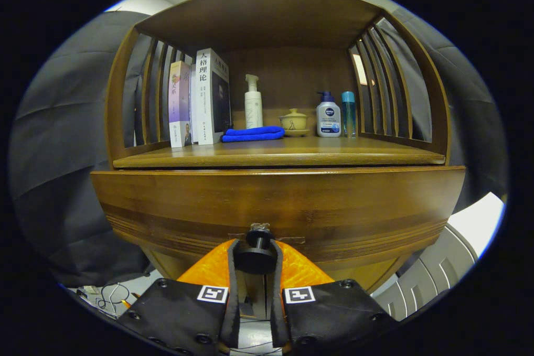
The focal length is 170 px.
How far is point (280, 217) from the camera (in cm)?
14.8
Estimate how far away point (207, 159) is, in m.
0.188
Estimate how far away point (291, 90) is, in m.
0.461
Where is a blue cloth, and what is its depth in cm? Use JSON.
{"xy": [253, 134], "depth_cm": 36.5}
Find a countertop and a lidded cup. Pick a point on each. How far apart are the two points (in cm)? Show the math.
Countertop: pixel (281, 157), depth ≈ 17.2 cm
Lidded cup: pixel (294, 121), depth ≈ 40.3 cm
Difference across the image ≈ 14.3 cm
Depth difference = 40.3 − 17.2 = 23.1 cm
Straight-line distance = √(difference across the image² + depth difference²) = √(14.3² + 23.1²) = 27.2 cm
